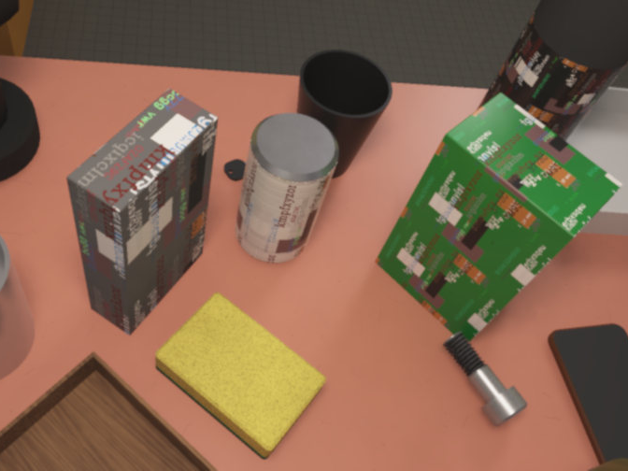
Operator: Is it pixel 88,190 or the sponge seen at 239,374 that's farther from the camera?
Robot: sponge seen at 239,374
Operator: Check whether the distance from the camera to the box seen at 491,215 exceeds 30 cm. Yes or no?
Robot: yes
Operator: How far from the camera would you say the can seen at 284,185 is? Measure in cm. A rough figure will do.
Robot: 46
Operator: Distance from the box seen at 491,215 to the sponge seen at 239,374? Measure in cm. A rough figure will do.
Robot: 21
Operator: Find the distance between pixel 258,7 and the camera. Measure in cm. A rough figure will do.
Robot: 219
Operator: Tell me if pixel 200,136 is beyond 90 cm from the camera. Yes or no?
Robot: no
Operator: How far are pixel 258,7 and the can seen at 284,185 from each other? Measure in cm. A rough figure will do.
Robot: 189
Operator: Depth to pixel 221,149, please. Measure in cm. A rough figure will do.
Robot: 61
